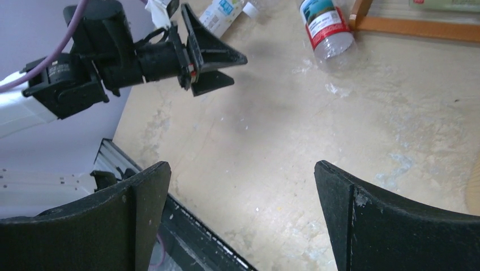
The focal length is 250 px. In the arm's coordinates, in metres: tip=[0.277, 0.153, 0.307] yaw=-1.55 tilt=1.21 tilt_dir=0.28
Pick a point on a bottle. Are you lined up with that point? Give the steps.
Bottle: at (332, 40)
Spot straight below the gripper: (349, 183)
Offset right in the picture ≈ 0.012 m, ignoring height (the point only appears left of the landing spot because of the viewpoint)
Offset up in the picture ≈ 0.213 m
Picture right, in the arm's axes = (cos(yaw), sin(yaw)) = (cos(-1.55), sin(-1.55)) = (0.021, -1.000)
Picture up, in the arm's axes = (-sin(yaw), cos(yaw)) = (1.000, 0.021)
Move = offset right * picture right + offset up * picture up = 0.012 * (0.021, -1.000) + 0.213 * (1.000, 0.021) = (0.213, -0.008) m
Target = tip + move = (0.277, 0.153) + (0.213, -0.008) = (0.490, 0.145) m
Length of the move = sqrt(0.213^2 + (-0.008)^2) = 0.213 m
Lined up (within 0.02 m)? 0.213 >= 0.02, so no
